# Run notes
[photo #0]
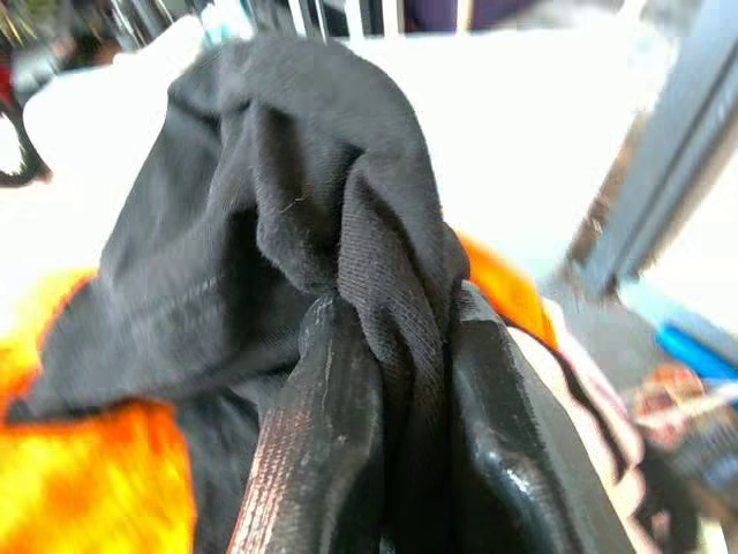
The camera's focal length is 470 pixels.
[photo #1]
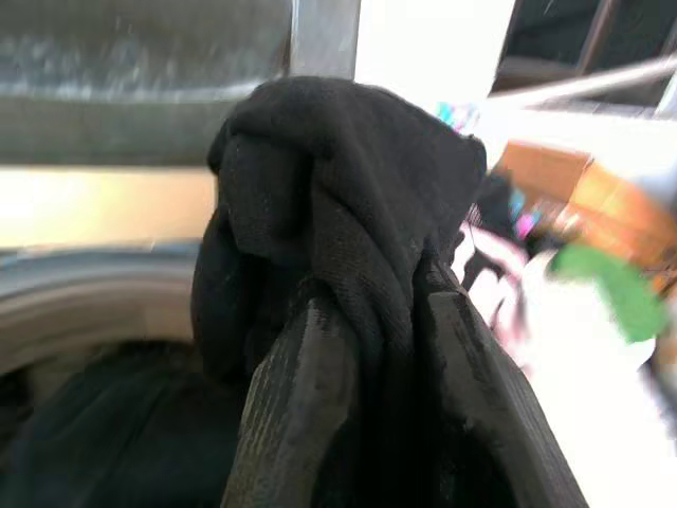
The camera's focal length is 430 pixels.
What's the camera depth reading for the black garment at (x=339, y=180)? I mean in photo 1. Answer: 0.076 m
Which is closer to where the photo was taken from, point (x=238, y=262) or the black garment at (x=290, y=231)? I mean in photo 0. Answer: the black garment at (x=290, y=231)
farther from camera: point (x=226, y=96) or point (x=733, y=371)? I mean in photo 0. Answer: point (x=733, y=371)
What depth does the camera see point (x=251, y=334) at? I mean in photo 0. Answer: 0.111 m
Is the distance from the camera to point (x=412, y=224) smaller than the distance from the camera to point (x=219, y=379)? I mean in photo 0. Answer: yes
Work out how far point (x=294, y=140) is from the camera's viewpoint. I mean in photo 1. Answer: 0.084 m
